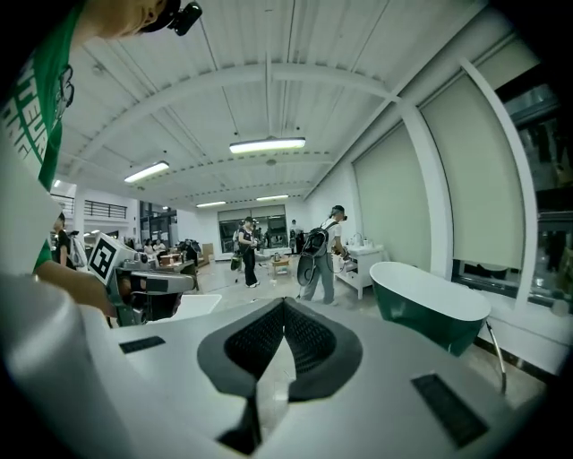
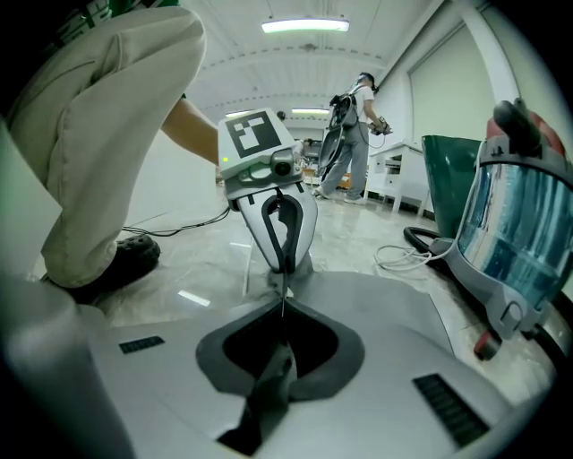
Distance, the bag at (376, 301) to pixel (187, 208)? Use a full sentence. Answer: As the crow flies, the bag at (376, 301) to pixel (187, 208) is 0.98 m.
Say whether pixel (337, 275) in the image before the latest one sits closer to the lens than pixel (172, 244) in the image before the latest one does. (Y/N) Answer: Y
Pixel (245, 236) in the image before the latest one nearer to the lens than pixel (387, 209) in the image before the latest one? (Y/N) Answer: N
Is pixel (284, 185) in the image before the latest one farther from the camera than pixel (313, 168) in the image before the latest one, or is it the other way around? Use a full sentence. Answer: In terms of distance to the camera, between pixel (284, 185) in the image before the latest one and pixel (313, 168) in the image before the latest one the larger belongs to pixel (284, 185) in the image before the latest one.
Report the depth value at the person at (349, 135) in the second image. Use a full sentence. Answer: From where the picture was taken, the person at (349, 135) in the second image is about 1.09 m away.
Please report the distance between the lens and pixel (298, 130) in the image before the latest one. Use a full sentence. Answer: From the lens, pixel (298, 130) in the image before the latest one is about 1.92 m away.
